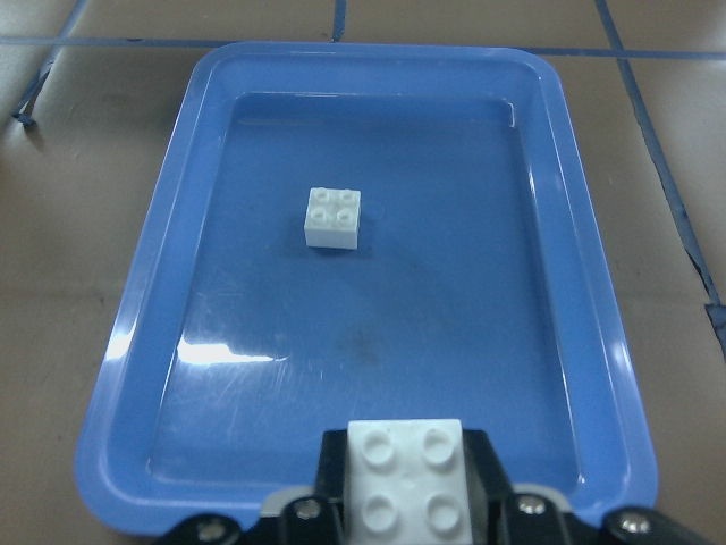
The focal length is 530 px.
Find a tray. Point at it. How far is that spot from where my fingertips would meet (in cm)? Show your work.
Where the fingertips would meet: at (404, 462), depth ≈ 16.0 cm
Tray: at (470, 309), depth ≈ 31.3 cm
Ahead = object depth − fingertip depth = 31.3 − 16.0 = 15.3 cm
Right of the fingertips ≈ 5.1 cm
Down from the fingertips ≈ -3.6 cm
Straight-line distance = √(ahead² + right² + down²) = √(15.3² + 5.1² + (-3.6)²) = 16.5 cm
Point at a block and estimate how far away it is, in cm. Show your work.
Pixel: (334, 209)
Opposite edges: (330, 246), (334, 190)
Apparent size = √((334 − 330)² + (246 − 190)²) = 56 px
Actual size ≈ 3.7 cm
Depth = focal length × actual size / apparent size = 530 × 3.7 / 56 = 35.0 cm
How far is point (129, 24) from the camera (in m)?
0.47
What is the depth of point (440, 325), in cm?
30.8
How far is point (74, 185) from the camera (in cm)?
36.7
